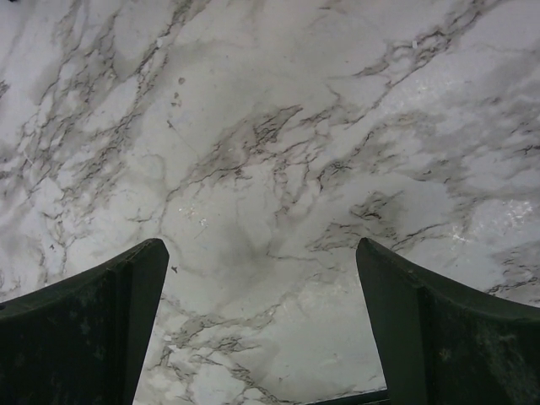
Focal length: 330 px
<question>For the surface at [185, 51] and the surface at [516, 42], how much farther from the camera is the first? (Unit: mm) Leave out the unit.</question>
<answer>73</answer>
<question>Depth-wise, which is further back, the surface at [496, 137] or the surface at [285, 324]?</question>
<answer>surface at [285, 324]</answer>
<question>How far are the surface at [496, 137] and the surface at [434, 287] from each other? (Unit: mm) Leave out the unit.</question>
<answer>151</answer>
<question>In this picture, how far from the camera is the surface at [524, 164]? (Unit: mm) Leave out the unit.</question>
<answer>189</answer>
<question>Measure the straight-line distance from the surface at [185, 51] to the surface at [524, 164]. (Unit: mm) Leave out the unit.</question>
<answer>245</answer>
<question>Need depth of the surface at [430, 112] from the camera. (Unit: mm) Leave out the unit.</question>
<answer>203</answer>
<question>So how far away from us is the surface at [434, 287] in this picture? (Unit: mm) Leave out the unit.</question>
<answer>87</answer>
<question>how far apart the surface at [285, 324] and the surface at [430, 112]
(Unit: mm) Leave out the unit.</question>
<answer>181</answer>
